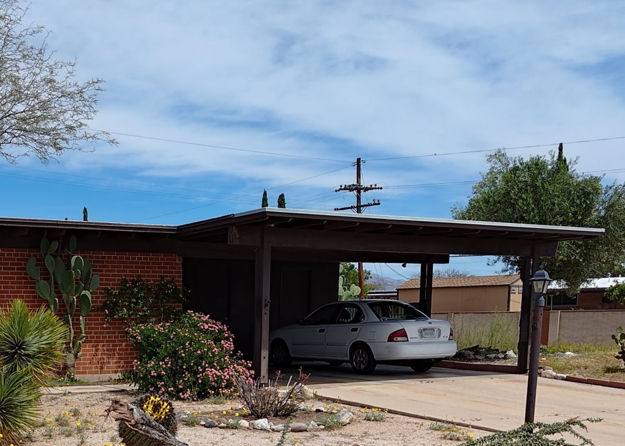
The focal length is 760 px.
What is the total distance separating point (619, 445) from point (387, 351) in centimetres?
616

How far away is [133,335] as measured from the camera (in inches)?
462

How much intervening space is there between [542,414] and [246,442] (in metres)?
4.54

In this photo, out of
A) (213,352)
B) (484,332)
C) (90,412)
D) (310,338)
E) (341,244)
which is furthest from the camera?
(484,332)

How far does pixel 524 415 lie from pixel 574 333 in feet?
53.4

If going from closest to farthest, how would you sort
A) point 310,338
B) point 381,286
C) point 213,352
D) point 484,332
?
point 213,352 → point 310,338 → point 484,332 → point 381,286

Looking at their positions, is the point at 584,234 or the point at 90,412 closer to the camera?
the point at 90,412

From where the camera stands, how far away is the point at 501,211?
26547 millimetres

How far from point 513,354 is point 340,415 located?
9414 mm

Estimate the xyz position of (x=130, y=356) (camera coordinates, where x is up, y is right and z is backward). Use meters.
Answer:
(-2.41, -3.28, -13.80)

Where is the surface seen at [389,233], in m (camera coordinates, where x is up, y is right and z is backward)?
(-0.20, 1.44, -14.28)

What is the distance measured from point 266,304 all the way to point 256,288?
0.40 m

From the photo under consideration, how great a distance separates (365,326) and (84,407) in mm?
6127

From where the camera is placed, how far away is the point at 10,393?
7023 mm

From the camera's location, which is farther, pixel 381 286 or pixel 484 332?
pixel 381 286

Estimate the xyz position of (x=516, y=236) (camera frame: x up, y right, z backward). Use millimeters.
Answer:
(-258, 4004, -15016)

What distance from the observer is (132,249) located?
1390 centimetres

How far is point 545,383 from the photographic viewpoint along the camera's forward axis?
46.3ft

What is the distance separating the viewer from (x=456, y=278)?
46.7 meters

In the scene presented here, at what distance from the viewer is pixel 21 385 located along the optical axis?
7.18 m

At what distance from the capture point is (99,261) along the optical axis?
44.6 feet

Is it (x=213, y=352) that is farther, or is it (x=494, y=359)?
(x=494, y=359)

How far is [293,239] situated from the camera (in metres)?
13.0
